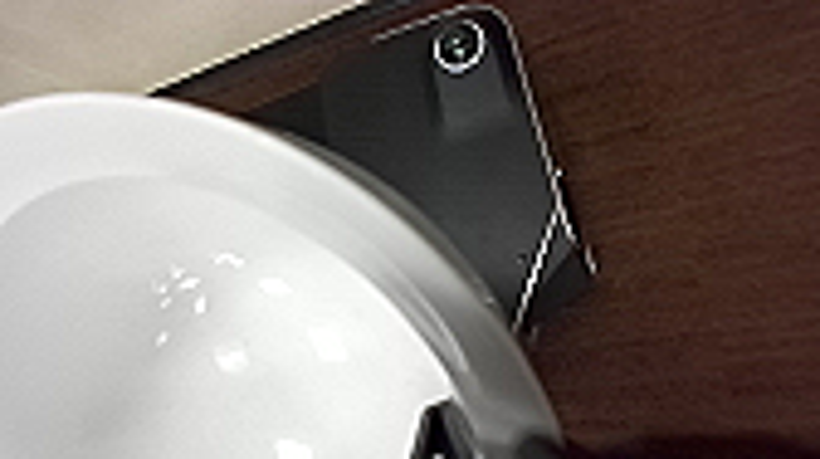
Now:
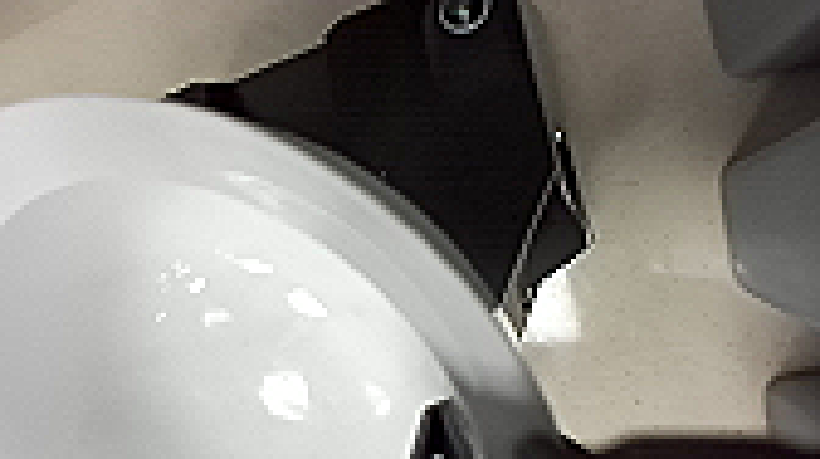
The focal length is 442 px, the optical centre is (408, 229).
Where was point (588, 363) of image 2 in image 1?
hidden
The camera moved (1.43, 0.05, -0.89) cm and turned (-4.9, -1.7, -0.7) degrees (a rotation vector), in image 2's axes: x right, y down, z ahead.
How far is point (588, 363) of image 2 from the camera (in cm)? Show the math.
In image 1: hidden, so can't triangulate
Estimated depth ≈ 69.3 cm
